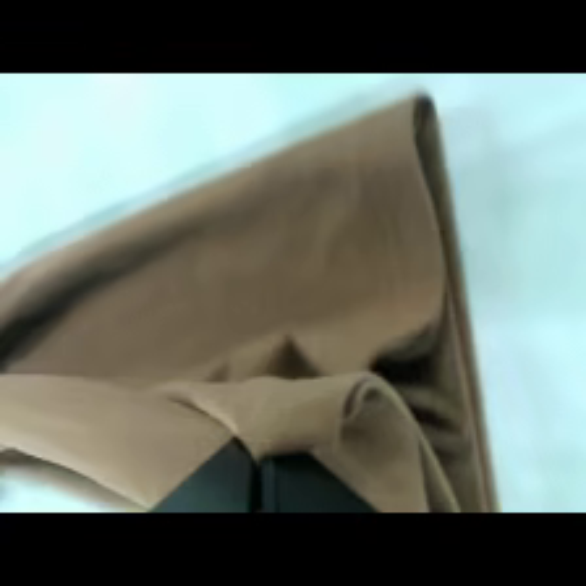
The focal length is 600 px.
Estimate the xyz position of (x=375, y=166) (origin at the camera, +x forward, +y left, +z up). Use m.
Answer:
(0.216, -0.044, 0.057)

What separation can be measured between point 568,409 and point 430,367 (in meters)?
0.045

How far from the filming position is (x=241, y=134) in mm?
253

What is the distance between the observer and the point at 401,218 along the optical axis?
214 mm

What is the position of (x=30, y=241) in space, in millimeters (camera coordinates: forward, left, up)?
(385, 144, 54)

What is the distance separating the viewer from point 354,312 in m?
0.231

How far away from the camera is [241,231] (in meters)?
0.260

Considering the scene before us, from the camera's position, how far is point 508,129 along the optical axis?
18.2cm

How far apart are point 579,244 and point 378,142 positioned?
0.076 m

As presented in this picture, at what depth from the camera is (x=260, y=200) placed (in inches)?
9.87

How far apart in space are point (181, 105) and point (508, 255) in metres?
0.161

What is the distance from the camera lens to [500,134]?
0.604 ft

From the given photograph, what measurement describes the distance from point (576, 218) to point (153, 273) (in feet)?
0.613

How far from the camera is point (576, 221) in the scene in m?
0.174

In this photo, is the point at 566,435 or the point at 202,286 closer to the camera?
the point at 566,435

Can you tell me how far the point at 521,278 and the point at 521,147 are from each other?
0.040 m

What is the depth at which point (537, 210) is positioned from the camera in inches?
7.12

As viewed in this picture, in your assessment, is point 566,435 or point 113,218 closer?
point 566,435

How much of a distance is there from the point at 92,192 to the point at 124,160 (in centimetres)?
3.5

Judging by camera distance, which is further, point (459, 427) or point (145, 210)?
point (145, 210)

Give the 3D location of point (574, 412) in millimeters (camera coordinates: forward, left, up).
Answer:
(185, -98, -27)
